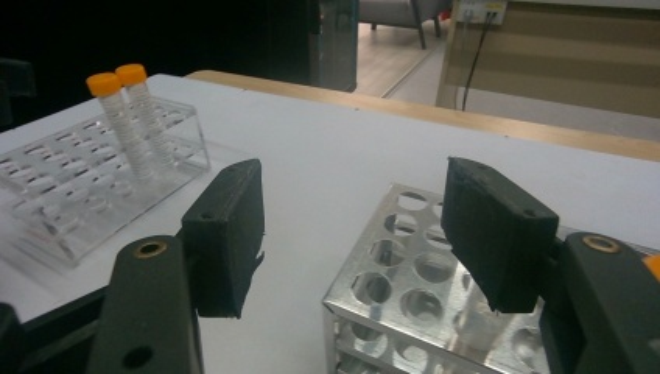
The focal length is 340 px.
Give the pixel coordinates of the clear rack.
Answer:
[86,203]

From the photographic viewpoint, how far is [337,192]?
337mm

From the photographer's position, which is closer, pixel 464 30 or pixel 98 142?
pixel 98 142

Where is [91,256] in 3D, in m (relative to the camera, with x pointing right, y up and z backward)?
(-0.194, -0.057, -0.273)

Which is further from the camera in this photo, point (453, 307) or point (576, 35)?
point (576, 35)

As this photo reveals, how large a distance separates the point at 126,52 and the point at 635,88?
5.783ft

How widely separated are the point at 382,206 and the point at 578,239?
13.4 cm

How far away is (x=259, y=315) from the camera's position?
22.9cm

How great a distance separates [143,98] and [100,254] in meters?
0.134

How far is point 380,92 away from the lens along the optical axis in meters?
2.372

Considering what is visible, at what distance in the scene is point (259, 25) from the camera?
1.406m

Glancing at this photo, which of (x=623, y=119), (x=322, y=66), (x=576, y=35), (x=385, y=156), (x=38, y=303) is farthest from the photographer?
(x=623, y=119)

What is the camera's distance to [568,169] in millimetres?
361

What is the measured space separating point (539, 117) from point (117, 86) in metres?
2.211

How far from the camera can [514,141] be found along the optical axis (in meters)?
0.410

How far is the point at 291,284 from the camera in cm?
24.9

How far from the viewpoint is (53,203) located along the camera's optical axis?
240mm

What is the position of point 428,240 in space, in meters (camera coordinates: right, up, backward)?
(0.053, -0.029, -0.180)
